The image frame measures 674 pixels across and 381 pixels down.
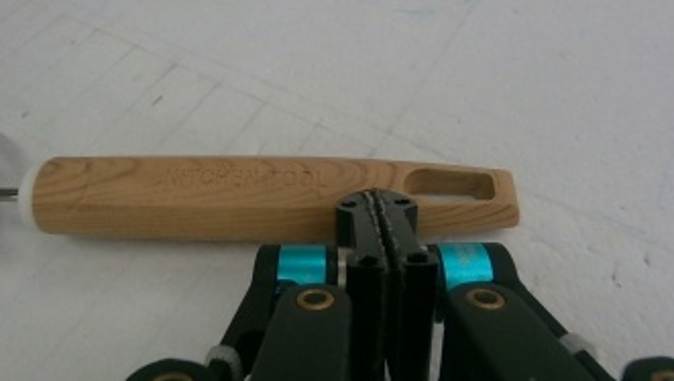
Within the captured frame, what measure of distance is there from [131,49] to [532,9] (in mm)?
146

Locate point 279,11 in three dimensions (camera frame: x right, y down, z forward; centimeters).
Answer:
(-2.2, -6.7, 16.8)

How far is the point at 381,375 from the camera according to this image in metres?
0.077

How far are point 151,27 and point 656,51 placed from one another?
176 mm

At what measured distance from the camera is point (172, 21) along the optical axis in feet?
0.549

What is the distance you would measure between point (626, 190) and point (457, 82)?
0.058 m

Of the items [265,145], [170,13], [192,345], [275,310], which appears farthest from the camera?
[170,13]

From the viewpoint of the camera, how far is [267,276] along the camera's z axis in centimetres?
8.0

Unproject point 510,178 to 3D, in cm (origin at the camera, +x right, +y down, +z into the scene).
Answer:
(4.3, -0.3, 11.3)

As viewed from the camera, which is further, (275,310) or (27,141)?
(27,141)

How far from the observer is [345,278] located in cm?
8.1

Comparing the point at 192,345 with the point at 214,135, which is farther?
the point at 214,135

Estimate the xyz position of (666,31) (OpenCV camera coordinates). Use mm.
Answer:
(112, -54, 155)

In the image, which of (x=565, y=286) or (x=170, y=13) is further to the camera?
(x=170, y=13)

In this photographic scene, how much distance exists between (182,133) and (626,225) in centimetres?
12.8

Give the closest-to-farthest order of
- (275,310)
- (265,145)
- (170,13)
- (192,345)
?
1. (275,310)
2. (192,345)
3. (265,145)
4. (170,13)

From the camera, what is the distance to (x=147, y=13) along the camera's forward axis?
170 mm

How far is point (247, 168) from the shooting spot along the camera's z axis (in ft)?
0.320

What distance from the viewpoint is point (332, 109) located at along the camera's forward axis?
0.141 m

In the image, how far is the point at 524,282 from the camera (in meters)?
0.109

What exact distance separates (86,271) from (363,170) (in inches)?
3.05

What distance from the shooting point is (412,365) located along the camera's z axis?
0.250 ft

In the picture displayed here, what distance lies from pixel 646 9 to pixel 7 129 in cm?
22.2
